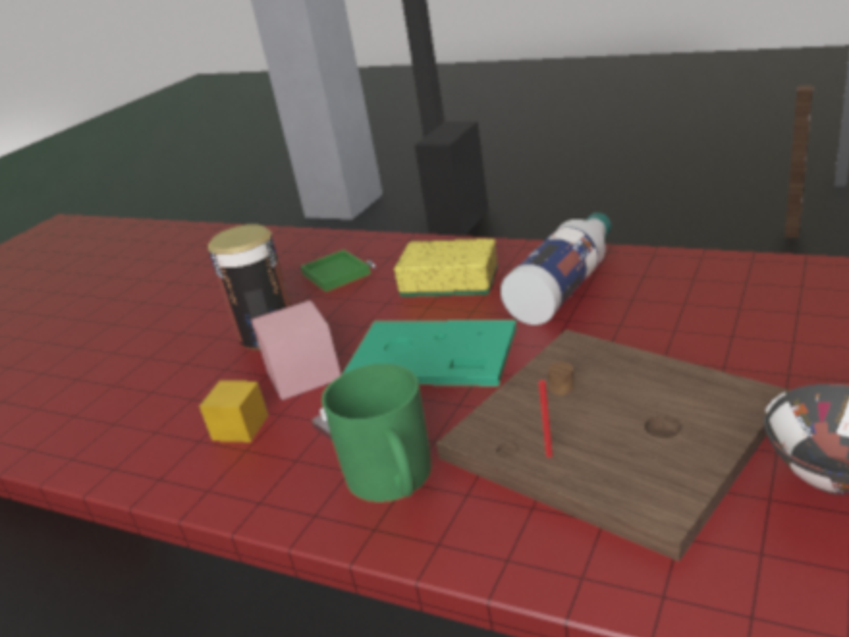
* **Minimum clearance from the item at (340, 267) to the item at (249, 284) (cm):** 7
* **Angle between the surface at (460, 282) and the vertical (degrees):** 1
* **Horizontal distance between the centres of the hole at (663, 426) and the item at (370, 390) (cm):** 23
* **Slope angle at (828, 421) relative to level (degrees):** 52
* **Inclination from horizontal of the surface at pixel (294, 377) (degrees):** 90
